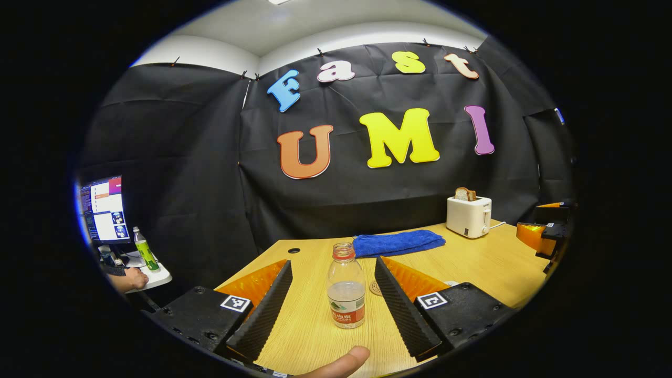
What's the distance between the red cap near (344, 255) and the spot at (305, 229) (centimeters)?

They're about 60.9 cm apart.

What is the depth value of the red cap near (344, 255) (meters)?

Around 0.186 m.

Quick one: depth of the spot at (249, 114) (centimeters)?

I'd estimate 79.2 cm.

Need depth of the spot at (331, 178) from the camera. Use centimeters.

It's 71.9 cm away.

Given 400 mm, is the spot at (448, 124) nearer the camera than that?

No

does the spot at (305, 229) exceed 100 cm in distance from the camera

No

